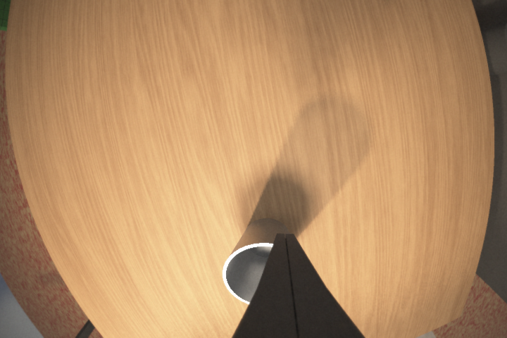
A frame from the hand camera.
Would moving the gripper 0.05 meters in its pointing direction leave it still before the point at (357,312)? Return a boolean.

True

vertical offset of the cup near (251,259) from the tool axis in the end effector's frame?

Jog 0.096 meters down.

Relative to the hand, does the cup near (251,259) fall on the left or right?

Left, no doubt.

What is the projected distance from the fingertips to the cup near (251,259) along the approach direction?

Estimated 0.100 meters.

